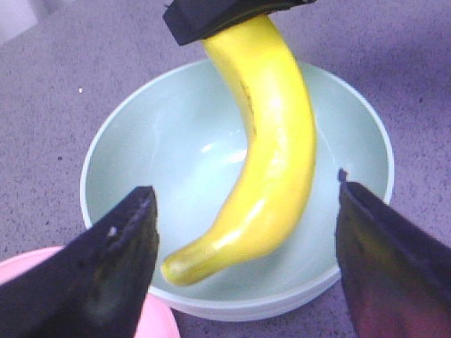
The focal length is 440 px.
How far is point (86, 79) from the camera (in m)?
0.495
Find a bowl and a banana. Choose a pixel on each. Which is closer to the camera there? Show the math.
Bowl: at (174, 137), depth: about 35.1 cm
Banana: at (249, 53), depth: about 26.0 cm
Compare the depths: 26.0 < 35.1
Answer: banana
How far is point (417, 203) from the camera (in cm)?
35.5
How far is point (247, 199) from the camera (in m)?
0.237
